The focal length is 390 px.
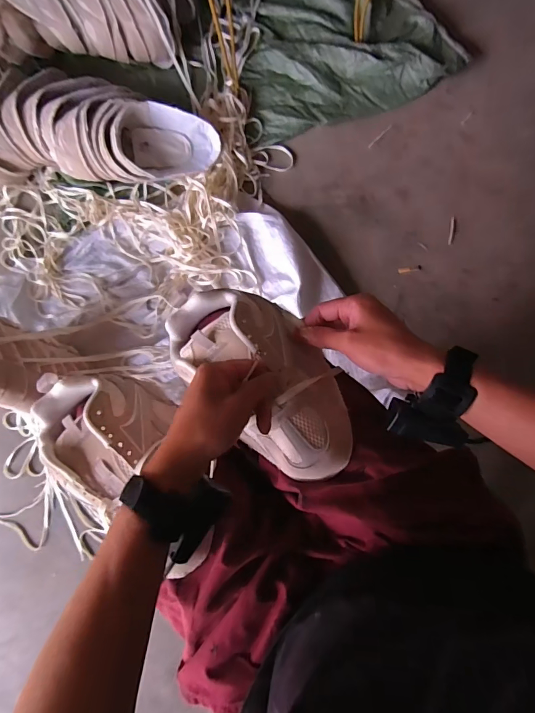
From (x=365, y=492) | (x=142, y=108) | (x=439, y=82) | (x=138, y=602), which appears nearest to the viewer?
(x=138, y=602)

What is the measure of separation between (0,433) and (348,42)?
126.2cm

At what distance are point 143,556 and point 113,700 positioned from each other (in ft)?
0.29

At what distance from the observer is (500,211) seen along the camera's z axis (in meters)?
0.93

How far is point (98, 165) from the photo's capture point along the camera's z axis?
2.919ft

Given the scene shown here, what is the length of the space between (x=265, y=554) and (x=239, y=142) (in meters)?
0.89

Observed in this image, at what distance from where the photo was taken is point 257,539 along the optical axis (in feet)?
1.45

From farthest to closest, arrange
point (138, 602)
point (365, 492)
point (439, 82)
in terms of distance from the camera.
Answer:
1. point (439, 82)
2. point (365, 492)
3. point (138, 602)

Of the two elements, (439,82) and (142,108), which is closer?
(142,108)

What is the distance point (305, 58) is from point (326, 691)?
3.837ft

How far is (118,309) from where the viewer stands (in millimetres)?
941

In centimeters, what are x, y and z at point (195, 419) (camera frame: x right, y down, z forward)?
(-6.0, 5.2, 32.6)

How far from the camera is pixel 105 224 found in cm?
94.9

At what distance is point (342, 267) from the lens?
96.6 centimetres

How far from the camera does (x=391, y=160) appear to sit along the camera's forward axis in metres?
0.95

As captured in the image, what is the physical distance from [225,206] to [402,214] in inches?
16.99

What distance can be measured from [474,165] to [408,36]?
0.36 metres

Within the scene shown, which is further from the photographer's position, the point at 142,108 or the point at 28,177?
the point at 28,177

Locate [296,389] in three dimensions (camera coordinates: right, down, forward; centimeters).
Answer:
(3.0, 3.4, 41.3)

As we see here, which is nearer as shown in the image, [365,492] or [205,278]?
[365,492]

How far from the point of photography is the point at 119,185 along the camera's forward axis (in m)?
0.95

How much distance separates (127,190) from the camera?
0.94 metres

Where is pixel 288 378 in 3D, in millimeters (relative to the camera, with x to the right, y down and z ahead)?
(22, 22, 410)
